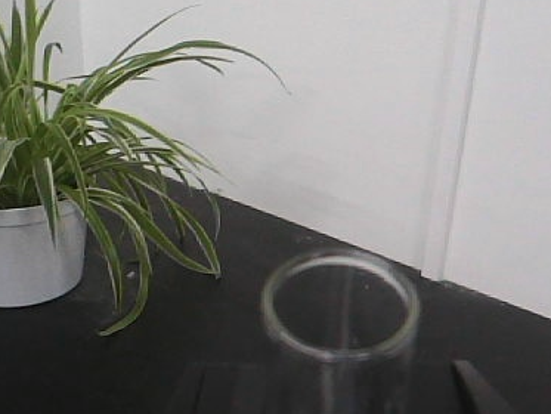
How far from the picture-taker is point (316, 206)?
106.5cm

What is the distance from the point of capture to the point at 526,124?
82.6 centimetres

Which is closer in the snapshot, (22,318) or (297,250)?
(22,318)

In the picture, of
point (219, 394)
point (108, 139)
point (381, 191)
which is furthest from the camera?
point (381, 191)

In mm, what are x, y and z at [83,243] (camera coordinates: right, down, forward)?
(-227, 43, 886)

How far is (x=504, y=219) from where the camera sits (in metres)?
0.877

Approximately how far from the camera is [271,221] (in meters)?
1.102

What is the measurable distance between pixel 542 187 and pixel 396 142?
0.198 metres

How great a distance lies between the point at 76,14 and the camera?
1278 millimetres

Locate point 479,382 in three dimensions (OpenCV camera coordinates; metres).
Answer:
(0.029, 0.025, 0.101)

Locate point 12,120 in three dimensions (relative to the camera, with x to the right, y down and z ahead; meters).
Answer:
(-0.278, -0.092, 0.803)

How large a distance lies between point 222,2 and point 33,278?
0.485 m

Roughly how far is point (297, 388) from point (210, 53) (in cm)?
105.2

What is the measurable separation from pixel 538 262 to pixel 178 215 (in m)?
0.456

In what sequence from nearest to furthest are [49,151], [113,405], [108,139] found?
[113,405], [49,151], [108,139]

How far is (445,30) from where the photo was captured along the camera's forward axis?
858 mm

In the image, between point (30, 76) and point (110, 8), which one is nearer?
point (30, 76)

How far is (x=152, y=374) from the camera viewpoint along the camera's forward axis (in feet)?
2.420

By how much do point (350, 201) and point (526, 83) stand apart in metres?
0.304

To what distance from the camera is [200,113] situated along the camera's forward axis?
3.815ft

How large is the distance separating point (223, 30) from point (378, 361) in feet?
3.398

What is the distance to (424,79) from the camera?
2.929ft

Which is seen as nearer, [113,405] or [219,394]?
[219,394]
